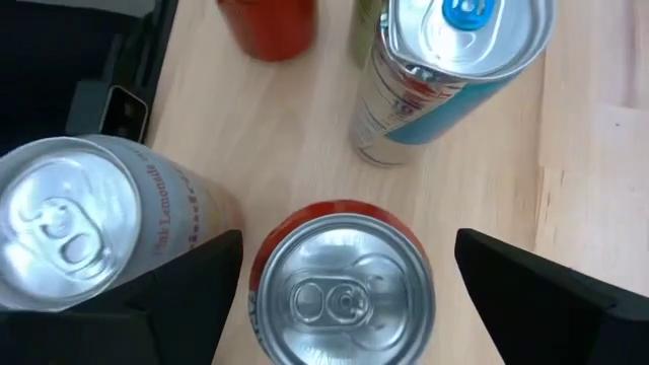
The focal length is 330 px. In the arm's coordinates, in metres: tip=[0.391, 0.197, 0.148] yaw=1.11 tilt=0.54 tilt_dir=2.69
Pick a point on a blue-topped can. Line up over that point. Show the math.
Blue-topped can: at (452, 61)
Going straight down, the gripper lands at: (353, 240)
Offset right in the picture: about 0.030 m
Offset up in the picture: about 0.055 m
Picture right, in the arm's axes = (cos(yaw), sin(yaw)) = (cos(1.11), sin(1.11)) = (0.445, 0.896)
Picture up, in the arm's axes = (-sin(yaw), cos(yaw)) = (-0.896, 0.445)
Move = offset right * picture right + offset up * picture up = 0.030 * (0.445, 0.896) + 0.055 * (-0.896, 0.445) = (-0.036, 0.051) m
New position = tip + move = (0.391, 0.197) + (-0.036, 0.051) = (0.355, 0.248) m
Length of the move = sqrt((-0.036)^2 + 0.051^2) = 0.062 m
Lined up before the move (within 0.02 m)? 0.062 >= 0.02, so no
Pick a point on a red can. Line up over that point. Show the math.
Red can: at (343, 294)
Going straight down, the gripper lands at: (353, 240)
Offset right in the picture: about -0.004 m
Offset up in the picture: about -0.017 m
Picture right, in the arm's axes = (cos(yaw), sin(yaw)) = (cos(1.11), sin(1.11)) = (0.445, 0.896)
Picture up, in the arm's axes = (-sin(yaw), cos(yaw)) = (-0.896, 0.445)
Move = offset right * picture right + offset up * picture up = -0.004 * (0.445, 0.896) + (-0.017) * (-0.896, 0.445) = (0.013, -0.011) m
New position = tip + move = (0.391, 0.197) + (0.013, -0.011) = (0.404, 0.186) m
Length of the move = sqrt(0.013^2 + (-0.011)^2) = 0.017 m
Lined up before the move (within 0.02 m)? 0.017 < 0.02, so yes
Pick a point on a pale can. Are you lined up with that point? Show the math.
Pale can: at (75, 233)
Going straight down, the gripper lands at: (353, 240)
Offset right in the picture: about -0.085 m
Offset up in the picture: about 0.002 m
Picture right, in the arm's axes = (cos(yaw), sin(yaw)) = (cos(1.11), sin(1.11)) = (0.445, 0.896)
Picture up, in the arm's axes = (-sin(yaw), cos(yaw)) = (-0.896, 0.445)
Move = offset right * picture right + offset up * picture up = -0.085 * (0.445, 0.896) + 0.002 * (-0.896, 0.445) = (-0.040, -0.075) m
New position = tip + move = (0.391, 0.197) + (-0.040, -0.075) = (0.351, 0.122) m
Length of the move = sqrt((-0.040)^2 + (-0.075)^2) = 0.085 m
Lined up (within 0.02 m)? 0.085 >= 0.02, so no
